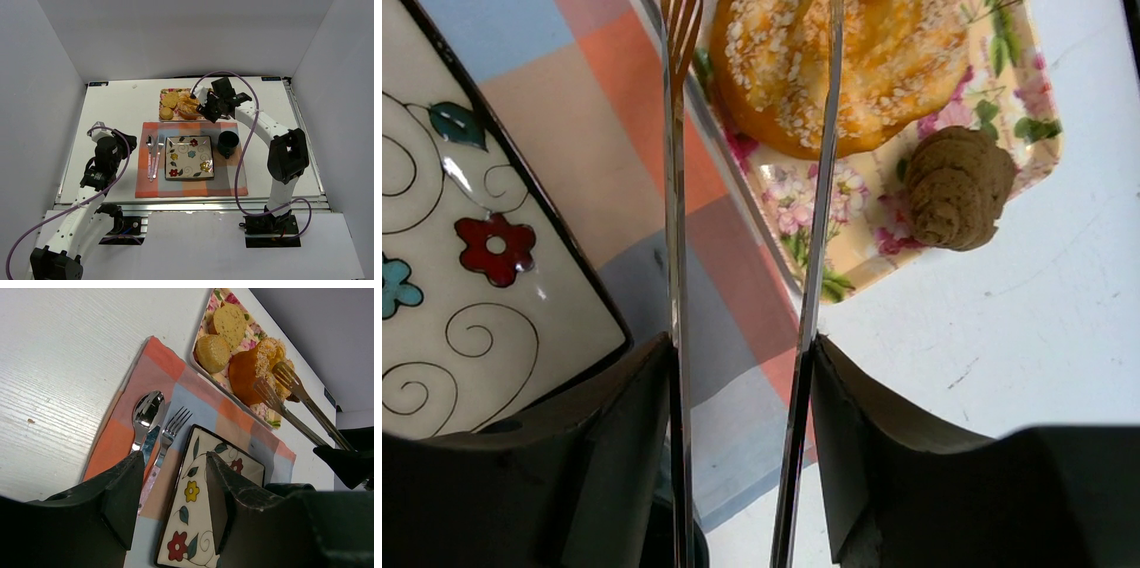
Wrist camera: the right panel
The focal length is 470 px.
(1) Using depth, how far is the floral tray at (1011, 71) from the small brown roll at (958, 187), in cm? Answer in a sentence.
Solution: The segment joining the floral tray at (1011, 71) and the small brown roll at (958, 187) has a length of 13 cm.
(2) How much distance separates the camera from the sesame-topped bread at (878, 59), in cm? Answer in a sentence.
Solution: The camera depth at the sesame-topped bread at (878, 59) is 20 cm.
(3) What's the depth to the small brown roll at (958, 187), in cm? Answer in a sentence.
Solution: The range from the camera to the small brown roll at (958, 187) is 24 cm.
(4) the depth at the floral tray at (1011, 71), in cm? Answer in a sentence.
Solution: From where the picture was taken, the floral tray at (1011, 71) is about 31 cm away.
